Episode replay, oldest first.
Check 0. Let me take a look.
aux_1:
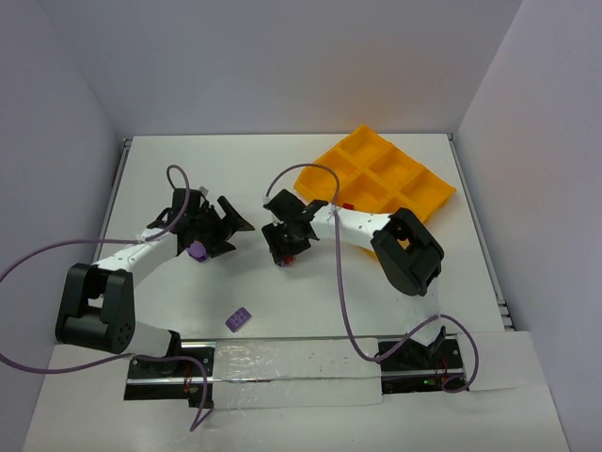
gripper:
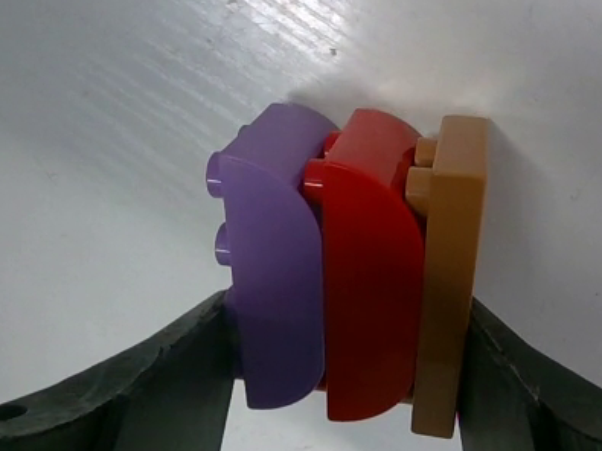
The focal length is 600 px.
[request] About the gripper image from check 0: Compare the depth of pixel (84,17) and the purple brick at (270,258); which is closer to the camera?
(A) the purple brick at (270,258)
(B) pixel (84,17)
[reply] A
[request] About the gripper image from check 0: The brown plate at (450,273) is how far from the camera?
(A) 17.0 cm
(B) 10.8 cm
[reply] B
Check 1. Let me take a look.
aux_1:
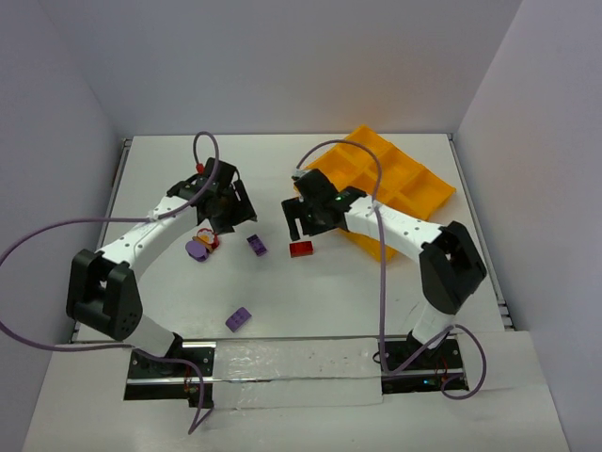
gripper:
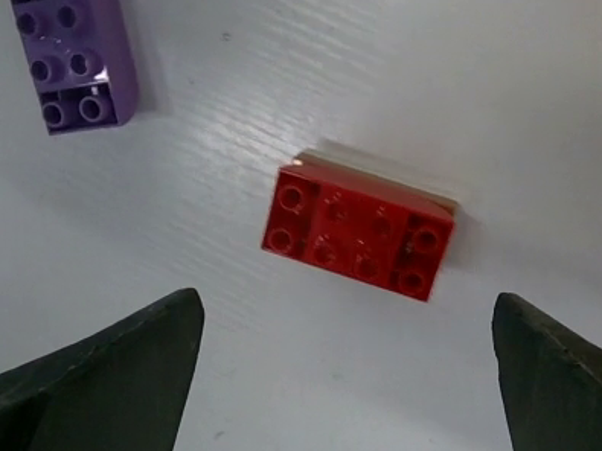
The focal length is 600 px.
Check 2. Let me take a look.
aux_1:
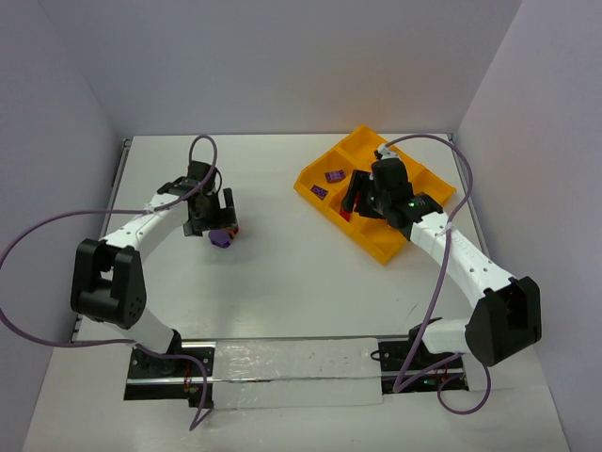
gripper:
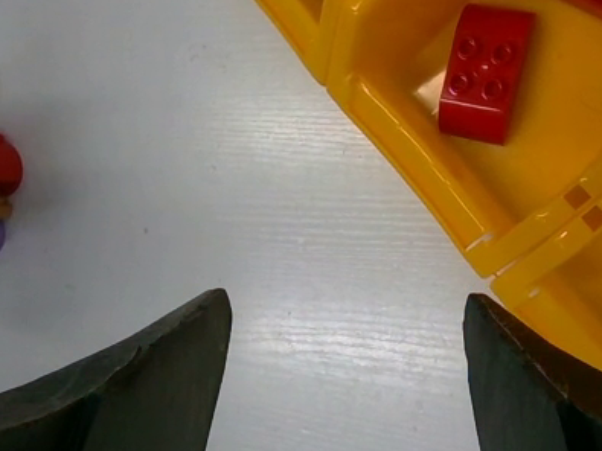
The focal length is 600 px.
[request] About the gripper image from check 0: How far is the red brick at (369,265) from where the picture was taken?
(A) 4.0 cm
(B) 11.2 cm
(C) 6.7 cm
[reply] B
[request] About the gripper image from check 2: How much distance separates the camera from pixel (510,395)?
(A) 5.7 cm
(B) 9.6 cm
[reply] B
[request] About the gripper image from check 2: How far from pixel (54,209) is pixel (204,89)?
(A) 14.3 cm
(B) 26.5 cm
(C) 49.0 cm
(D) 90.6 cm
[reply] A
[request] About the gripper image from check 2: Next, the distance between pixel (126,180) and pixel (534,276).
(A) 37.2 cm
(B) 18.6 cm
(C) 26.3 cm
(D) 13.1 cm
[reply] C
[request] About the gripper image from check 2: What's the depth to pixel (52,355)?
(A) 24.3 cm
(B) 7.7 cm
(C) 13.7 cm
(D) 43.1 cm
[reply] D
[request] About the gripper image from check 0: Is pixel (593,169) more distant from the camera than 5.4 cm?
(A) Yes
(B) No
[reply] A
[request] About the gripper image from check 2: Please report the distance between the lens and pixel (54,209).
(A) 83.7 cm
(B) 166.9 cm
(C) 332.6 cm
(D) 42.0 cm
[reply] D
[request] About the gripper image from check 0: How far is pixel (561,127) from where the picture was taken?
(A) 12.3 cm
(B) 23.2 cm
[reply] A
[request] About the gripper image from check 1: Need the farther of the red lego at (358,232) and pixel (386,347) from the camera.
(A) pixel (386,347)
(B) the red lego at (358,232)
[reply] A
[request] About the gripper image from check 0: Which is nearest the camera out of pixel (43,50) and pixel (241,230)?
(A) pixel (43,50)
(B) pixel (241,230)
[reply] B
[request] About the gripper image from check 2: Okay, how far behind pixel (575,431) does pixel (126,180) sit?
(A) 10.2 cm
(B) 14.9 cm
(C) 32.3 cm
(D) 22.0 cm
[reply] C
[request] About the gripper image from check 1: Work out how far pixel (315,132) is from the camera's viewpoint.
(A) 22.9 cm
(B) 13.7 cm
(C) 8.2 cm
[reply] A
